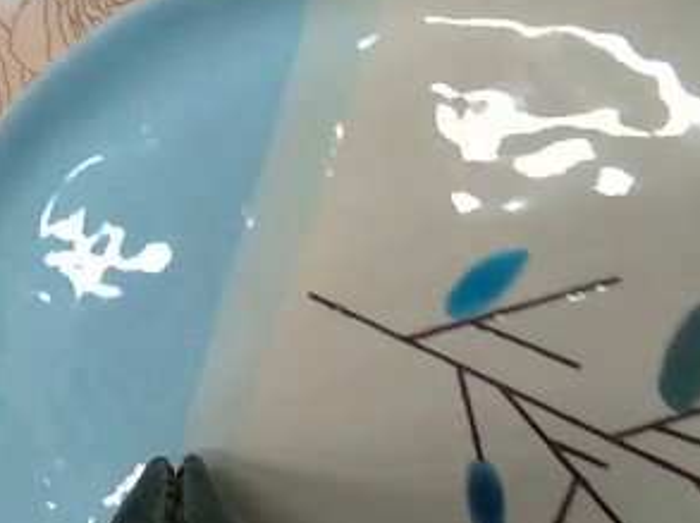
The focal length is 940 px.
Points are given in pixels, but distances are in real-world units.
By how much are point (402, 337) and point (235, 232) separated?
0.099ft

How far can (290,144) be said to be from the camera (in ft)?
0.456

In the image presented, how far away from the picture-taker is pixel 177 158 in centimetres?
14.6

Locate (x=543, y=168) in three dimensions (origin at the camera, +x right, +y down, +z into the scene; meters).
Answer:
(0.024, -0.011, 0.127)

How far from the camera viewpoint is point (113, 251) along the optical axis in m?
0.152

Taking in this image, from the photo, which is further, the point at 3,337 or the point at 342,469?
the point at 3,337

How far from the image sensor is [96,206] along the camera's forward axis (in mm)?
152

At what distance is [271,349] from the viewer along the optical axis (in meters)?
0.143

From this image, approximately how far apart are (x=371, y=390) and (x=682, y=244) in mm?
45

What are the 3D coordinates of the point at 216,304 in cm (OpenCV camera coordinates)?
(-2.1, 0.7, 14.6)

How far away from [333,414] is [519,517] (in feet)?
0.098

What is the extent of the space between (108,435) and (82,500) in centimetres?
1.4

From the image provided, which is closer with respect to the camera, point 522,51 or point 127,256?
point 522,51

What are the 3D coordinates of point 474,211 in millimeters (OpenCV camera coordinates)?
(16, -6, 130)

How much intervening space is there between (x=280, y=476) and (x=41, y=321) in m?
0.051

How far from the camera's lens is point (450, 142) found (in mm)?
131

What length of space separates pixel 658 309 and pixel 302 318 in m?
0.048

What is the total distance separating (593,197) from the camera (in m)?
0.125

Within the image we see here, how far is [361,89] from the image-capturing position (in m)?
0.134

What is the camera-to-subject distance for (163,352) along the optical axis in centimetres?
15.0

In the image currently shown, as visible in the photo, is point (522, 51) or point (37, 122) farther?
point (37, 122)
